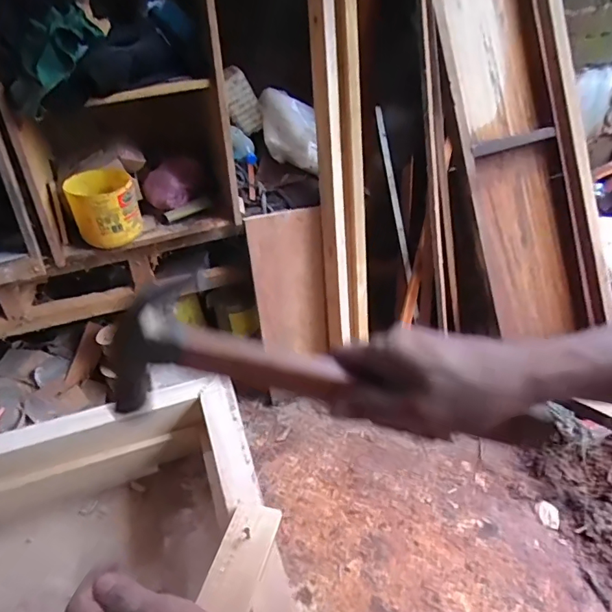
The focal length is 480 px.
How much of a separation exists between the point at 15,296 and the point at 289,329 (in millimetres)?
873

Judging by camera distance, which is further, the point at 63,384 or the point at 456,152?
the point at 63,384

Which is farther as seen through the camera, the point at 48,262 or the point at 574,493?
the point at 574,493

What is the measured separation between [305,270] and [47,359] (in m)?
1.03

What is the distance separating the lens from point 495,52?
152.9cm

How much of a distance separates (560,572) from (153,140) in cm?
165.9

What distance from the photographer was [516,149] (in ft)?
5.08

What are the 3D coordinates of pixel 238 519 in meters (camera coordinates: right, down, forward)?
(-0.193, 0.615, 1.370)

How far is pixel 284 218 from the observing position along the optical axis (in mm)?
1521

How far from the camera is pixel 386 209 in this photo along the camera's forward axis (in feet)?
6.38

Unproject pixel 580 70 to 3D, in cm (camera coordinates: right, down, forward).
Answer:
(124.9, -106.9, 216.5)

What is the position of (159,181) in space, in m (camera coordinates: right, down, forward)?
(-0.429, -0.366, 1.397)

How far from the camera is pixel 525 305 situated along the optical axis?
5.928 feet

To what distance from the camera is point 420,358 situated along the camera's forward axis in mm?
308

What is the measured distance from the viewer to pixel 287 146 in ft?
5.06

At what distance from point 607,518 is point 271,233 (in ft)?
4.24

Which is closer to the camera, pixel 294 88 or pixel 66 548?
pixel 66 548

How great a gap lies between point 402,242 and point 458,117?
55.8 centimetres

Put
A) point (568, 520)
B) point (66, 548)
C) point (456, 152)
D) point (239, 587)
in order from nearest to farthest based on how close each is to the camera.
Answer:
point (66, 548)
point (239, 587)
point (568, 520)
point (456, 152)

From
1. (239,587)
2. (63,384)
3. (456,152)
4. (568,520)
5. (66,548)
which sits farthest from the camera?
(63,384)

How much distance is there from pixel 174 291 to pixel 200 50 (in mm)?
727

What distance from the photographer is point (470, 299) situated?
1832mm

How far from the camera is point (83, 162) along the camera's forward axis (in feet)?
4.88
